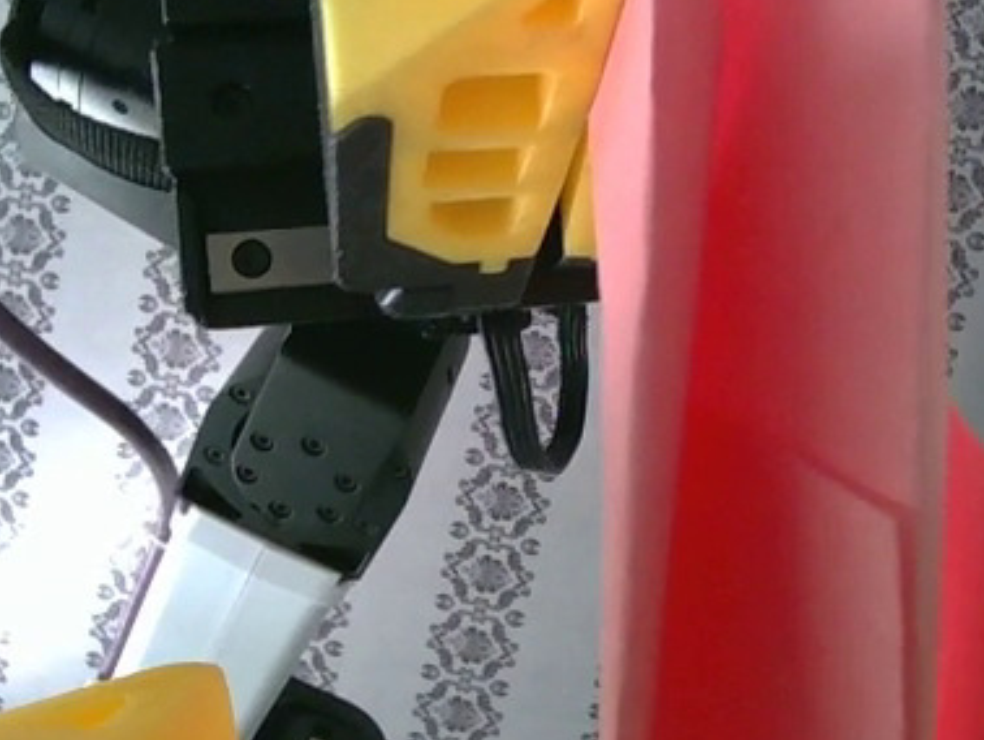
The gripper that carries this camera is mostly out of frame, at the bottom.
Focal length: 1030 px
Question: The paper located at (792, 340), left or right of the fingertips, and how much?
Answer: 1.3 cm to the right

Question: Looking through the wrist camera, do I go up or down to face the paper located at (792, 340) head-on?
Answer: up

